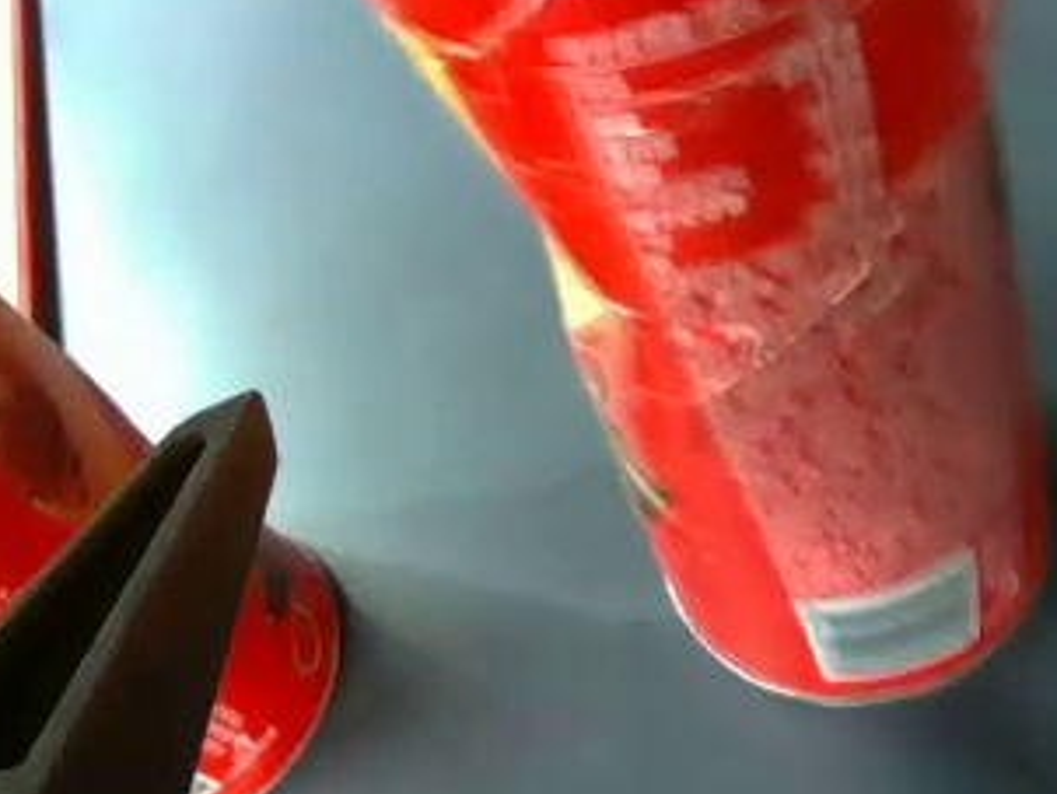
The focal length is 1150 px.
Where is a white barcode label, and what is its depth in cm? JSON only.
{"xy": [887, 631], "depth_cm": 16.0}
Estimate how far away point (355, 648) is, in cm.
22.4
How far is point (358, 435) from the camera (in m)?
0.250
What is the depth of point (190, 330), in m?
0.281
